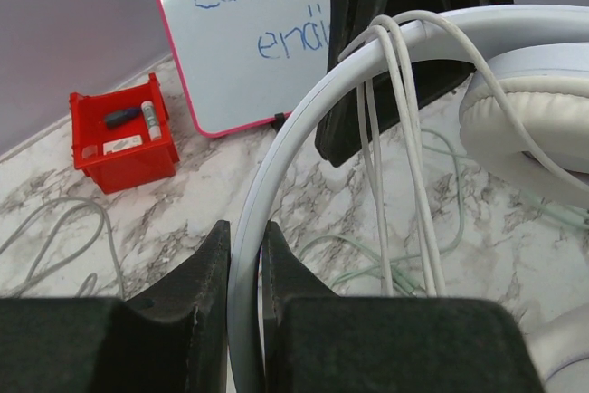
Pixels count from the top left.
To fit around the red bin, the fingers should spread 12.5 cm.
Of the padded ear cup and the marble table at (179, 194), the one farther from the camera is the marble table.
Measured in 3D, the distance from the marble table to the whiteboard at (242, 40) is 23.1 cm.
